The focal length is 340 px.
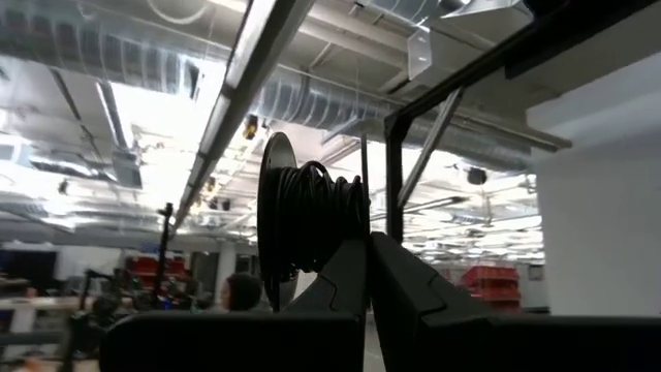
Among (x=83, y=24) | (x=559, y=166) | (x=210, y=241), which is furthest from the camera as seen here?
(x=210, y=241)

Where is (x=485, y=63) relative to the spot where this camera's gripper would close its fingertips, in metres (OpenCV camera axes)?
(0.262, -0.241, 0.480)

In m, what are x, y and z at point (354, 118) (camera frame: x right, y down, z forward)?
(0.189, -0.602, 2.865)

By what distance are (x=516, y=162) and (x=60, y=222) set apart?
6.434 m

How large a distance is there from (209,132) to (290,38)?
1.254 metres

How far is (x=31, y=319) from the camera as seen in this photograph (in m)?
3.395

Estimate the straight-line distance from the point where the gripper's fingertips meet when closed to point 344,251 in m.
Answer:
0.024

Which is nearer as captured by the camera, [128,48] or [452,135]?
[128,48]

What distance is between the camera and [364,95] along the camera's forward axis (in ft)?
9.495

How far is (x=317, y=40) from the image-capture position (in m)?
2.536

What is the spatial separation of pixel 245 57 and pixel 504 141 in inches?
120.77

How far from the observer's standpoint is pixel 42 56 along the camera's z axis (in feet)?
7.093

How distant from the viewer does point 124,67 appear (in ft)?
7.423

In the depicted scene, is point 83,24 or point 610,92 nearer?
point 83,24

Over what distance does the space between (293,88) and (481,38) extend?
1.371 metres

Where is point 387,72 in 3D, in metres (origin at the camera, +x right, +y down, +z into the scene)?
(0.477, -1.001, 2.887)

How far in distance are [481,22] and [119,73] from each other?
231.2cm

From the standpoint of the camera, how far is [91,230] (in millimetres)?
5257

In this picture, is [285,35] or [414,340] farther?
[285,35]

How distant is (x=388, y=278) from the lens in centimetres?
7.6

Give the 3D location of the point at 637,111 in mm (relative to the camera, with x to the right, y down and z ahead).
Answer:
(2638, -672, 2864)

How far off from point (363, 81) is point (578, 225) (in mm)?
2479

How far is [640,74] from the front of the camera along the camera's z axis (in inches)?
111.99

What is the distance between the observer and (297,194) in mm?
117

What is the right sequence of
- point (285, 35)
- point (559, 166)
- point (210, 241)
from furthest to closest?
point (210, 241) > point (559, 166) > point (285, 35)

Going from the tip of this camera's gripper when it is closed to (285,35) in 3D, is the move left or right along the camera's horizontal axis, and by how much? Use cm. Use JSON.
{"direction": "left", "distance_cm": 20.3}

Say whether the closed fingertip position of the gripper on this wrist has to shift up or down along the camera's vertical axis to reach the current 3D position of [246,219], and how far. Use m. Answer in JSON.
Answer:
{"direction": "down", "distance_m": 0.504}
